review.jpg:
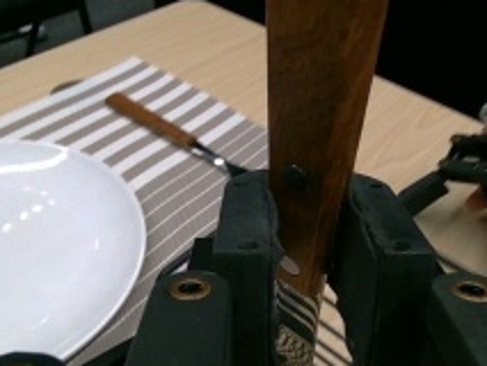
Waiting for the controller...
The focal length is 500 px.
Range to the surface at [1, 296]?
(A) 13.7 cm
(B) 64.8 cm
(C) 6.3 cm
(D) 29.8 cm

D

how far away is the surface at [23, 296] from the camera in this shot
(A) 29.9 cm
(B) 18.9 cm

A

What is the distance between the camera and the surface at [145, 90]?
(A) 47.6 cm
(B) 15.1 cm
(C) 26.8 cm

A

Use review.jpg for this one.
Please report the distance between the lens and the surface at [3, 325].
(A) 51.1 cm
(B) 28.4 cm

B

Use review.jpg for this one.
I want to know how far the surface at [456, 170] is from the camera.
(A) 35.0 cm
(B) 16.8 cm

A

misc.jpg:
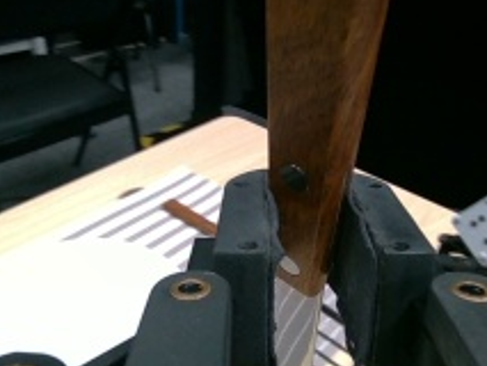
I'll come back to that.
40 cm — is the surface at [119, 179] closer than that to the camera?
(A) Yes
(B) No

B

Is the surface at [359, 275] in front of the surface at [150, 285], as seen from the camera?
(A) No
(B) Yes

B

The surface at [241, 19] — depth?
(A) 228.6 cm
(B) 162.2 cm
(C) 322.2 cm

B

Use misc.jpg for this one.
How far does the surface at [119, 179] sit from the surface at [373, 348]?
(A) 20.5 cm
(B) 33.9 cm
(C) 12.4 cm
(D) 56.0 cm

D

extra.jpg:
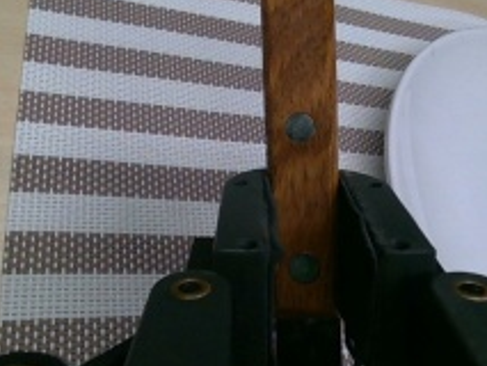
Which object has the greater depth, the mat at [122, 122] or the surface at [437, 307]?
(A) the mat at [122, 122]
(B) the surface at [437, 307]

A

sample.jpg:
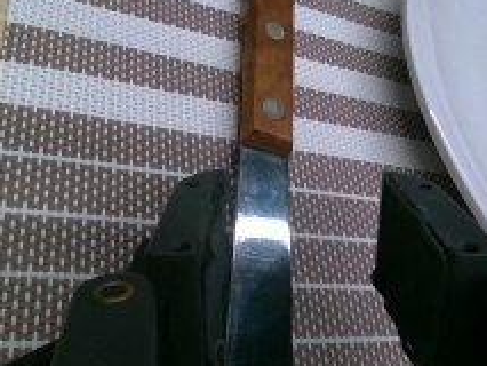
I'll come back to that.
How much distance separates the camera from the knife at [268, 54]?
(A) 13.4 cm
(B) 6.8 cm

A

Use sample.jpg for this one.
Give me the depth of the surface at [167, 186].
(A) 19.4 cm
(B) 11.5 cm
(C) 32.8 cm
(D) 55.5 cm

B

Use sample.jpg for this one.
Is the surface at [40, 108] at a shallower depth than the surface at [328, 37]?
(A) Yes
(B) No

A

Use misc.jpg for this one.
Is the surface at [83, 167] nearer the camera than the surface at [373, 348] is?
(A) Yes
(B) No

B

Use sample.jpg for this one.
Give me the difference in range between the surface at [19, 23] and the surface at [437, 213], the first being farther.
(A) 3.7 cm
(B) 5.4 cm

A

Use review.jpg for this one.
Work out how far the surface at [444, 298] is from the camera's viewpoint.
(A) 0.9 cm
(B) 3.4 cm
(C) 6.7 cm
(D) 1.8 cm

C

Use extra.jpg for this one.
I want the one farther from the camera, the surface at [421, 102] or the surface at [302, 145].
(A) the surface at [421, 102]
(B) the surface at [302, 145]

A

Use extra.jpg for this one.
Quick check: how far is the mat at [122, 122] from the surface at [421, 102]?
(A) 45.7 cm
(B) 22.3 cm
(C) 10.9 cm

C

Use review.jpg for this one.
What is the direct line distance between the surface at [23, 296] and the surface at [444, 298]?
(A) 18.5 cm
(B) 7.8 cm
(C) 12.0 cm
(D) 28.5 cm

D

